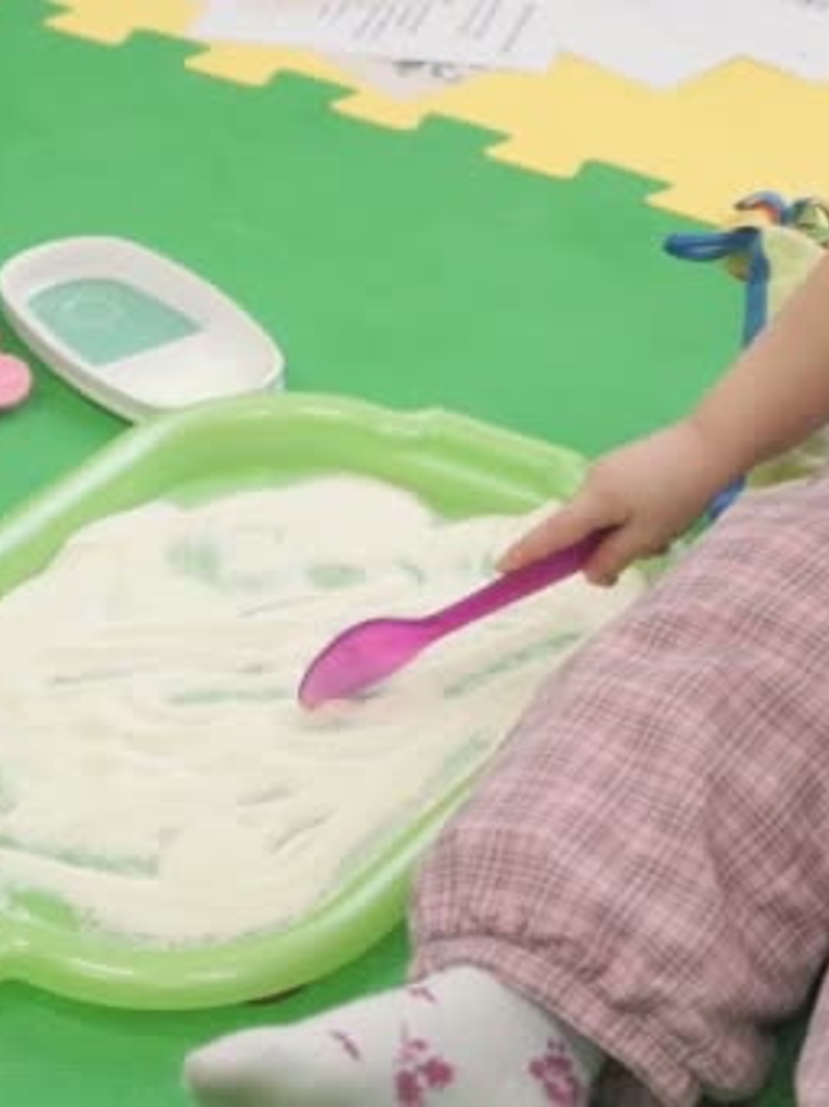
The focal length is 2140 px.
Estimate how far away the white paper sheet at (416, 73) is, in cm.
149.7
